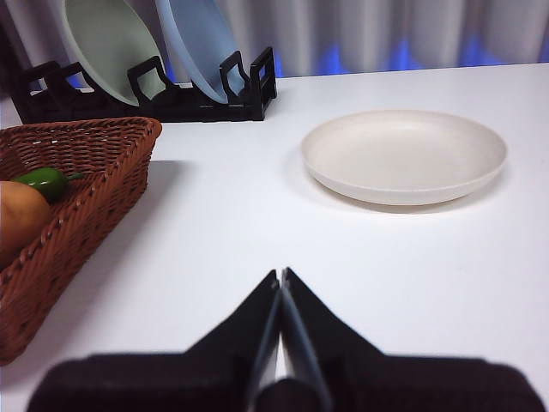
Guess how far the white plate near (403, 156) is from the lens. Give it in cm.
42.2 cm

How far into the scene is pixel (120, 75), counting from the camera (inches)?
24.1 in

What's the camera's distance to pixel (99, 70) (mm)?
561 mm

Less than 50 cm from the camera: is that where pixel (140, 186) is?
yes

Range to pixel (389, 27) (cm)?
71.8 cm

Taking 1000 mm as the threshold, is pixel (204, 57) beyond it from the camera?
no

